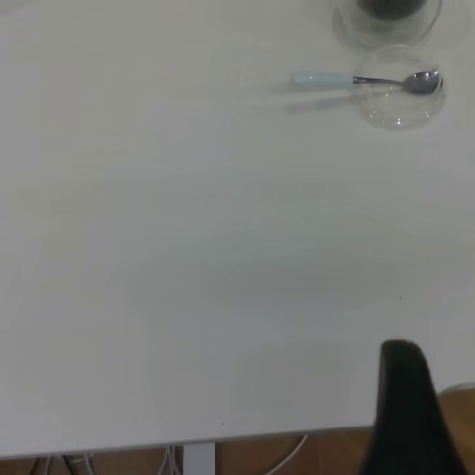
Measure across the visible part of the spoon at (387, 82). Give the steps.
True size: about 13.4 cm
Opposite edges: (296, 83), (439, 82)
Size in the image = sqrt((439 - 296)^2 + (83 - 82)^2) = 143 px
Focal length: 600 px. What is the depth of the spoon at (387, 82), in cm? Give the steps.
Distance = focal length * true size / size in the image = 600 * 13.4 / 143 = 56.2 cm
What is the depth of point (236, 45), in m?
0.600
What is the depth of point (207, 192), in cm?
53.2
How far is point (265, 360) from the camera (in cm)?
46.9
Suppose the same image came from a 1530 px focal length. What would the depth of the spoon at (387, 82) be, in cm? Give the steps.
Distance = focal length * true size / size in the image = 1530 * 13.4 / 143 = 143.4 cm
